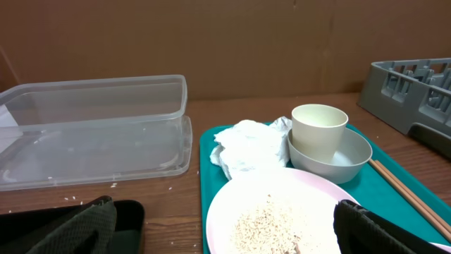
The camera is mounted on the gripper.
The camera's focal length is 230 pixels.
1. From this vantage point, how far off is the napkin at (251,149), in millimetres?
~360 millimetres
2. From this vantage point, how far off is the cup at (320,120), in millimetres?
~356 millimetres
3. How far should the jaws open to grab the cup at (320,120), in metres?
~0.069 metres
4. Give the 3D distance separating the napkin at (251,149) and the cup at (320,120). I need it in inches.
~4.6 inches
